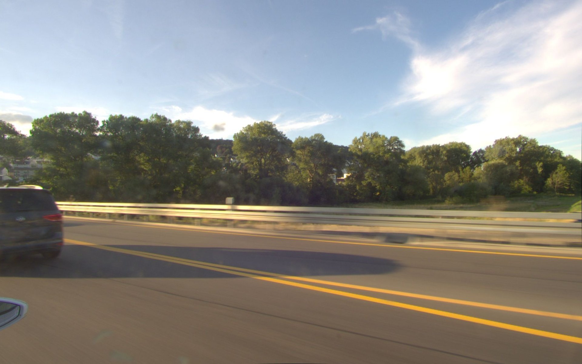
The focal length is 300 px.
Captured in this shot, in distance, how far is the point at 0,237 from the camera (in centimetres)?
528

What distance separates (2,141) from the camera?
7716 centimetres

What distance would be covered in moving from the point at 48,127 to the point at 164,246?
308 feet

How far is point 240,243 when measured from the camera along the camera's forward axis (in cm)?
866

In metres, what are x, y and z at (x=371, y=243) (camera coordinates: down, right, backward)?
(1.59, 2.37, -8.81)

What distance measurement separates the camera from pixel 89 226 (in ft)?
43.5

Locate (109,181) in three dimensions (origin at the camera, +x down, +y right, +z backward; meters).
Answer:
(-1.61, -47.89, -78.37)

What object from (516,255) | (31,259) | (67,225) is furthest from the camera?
(516,255)

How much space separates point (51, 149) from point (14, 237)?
9398 centimetres

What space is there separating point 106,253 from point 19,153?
324 ft

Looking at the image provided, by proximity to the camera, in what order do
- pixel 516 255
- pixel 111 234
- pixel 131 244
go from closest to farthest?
pixel 516 255 → pixel 131 244 → pixel 111 234

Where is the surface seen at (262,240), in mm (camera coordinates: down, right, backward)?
(1599, -907, -9353)

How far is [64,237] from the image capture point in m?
6.08

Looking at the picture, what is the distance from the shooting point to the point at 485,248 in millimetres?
7938

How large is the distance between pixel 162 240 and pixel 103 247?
159 centimetres

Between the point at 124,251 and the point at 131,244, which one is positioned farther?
the point at 131,244

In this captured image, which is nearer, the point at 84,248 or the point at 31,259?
the point at 31,259

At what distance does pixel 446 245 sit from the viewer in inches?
326

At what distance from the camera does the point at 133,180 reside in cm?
7912

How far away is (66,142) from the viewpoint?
79.3 m

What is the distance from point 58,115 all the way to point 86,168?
54.6 feet

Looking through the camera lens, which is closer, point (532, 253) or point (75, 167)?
point (532, 253)

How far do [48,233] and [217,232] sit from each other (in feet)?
18.9
